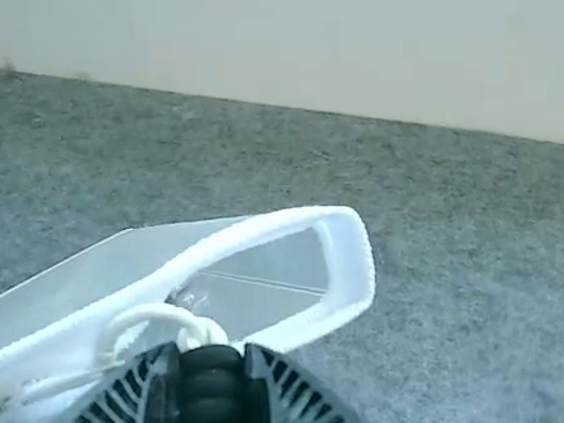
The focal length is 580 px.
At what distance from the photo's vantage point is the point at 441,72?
493 mm

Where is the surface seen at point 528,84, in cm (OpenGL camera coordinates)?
(20.2, 10.4, -49.5)

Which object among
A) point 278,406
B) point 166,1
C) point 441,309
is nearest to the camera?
point 278,406

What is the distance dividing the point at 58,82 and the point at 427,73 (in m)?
0.313

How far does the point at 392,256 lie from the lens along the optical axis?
1.236ft

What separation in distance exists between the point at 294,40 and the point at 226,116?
8.2 cm

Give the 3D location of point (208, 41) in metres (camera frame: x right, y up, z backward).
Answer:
(-0.061, 0.141, -0.489)

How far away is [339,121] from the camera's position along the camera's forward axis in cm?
50.8

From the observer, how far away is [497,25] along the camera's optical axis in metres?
0.469

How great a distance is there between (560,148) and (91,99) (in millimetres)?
403

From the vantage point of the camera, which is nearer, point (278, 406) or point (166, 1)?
point (278, 406)

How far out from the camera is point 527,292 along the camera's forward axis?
1.212 ft

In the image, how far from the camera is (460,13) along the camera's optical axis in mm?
466

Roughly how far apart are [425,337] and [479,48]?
0.264 m

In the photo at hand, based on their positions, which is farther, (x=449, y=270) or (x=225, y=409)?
(x=449, y=270)

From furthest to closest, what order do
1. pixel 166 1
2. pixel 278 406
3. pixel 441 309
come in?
pixel 166 1
pixel 441 309
pixel 278 406

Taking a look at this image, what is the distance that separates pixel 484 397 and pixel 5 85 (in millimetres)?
436

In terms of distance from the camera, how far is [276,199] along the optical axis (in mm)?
409

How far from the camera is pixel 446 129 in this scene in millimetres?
519

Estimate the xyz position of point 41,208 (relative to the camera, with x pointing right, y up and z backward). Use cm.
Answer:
(-15.5, 0.2, -36.9)

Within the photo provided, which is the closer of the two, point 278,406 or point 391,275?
point 278,406

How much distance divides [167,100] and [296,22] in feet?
0.410

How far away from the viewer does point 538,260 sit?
39.6cm
